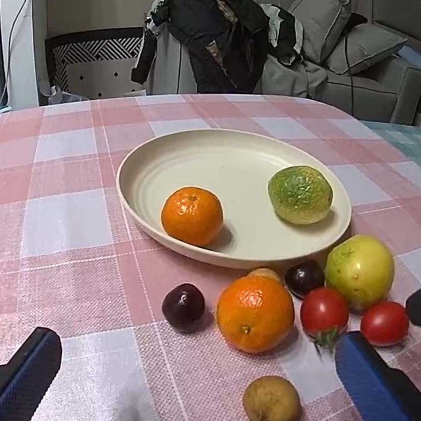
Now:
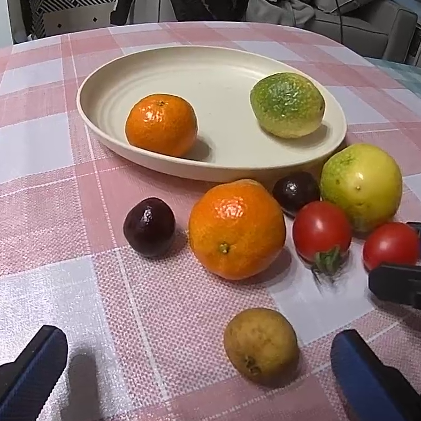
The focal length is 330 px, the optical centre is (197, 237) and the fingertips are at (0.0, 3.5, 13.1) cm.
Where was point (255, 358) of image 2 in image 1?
[267, 414]
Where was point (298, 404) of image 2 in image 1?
out of view
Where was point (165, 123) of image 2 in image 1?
[197, 216]
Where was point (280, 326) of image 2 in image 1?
[287, 390]
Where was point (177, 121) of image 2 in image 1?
[207, 214]
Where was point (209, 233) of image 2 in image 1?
[234, 318]
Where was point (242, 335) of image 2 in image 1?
[257, 397]
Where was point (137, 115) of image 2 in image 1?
[172, 206]
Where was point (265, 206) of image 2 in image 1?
[278, 298]
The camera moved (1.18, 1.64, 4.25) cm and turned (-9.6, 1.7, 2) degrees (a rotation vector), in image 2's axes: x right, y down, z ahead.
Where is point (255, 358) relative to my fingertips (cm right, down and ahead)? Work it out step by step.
In image 1: (267, 414)
Lens distortion: too large to triangulate
Estimated depth ≈ 12.7 cm
Right of the camera ≈ 2.4 cm
Down from the camera ≈ 5.0 cm
Offset = (right, down, depth) − fingertips = (2.4, 5.0, 12.7) − (0.0, 3.5, 13.1) = (2.4, 1.5, -0.4) cm
Is that point where the fingertips would close? maybe
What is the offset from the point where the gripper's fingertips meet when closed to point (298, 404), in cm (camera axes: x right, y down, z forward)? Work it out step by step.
In image 1: out of view, so can't triangulate
Estimated depth ≈ 13.7 cm
Right of the camera ≈ 4.8 cm
Down from the camera ≈ 8.0 cm
Offset = (right, down, depth) − fingertips = (4.8, 8.0, 13.7) − (0.0, 3.5, 13.1) = (4.8, 4.5, 0.6) cm
Is that point where the fingertips would close? no
